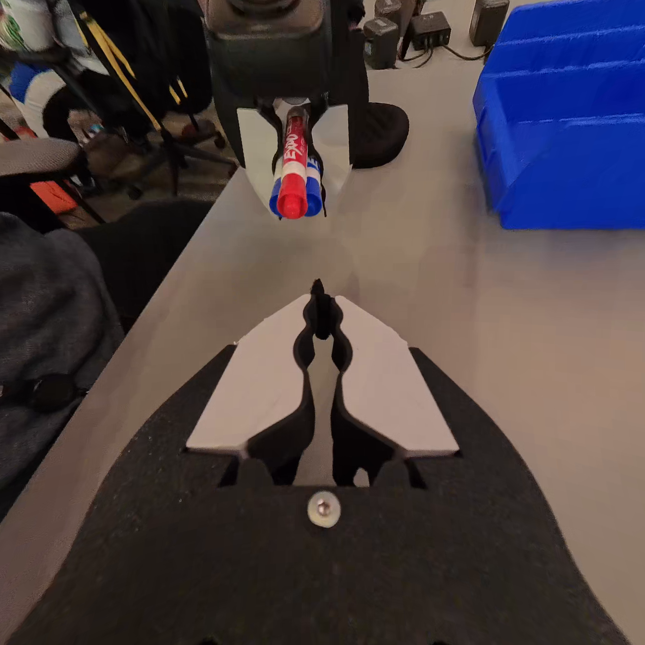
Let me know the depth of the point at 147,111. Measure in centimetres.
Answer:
115.0
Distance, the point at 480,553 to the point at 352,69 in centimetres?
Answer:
22.5
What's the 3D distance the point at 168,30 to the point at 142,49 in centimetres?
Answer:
12.8
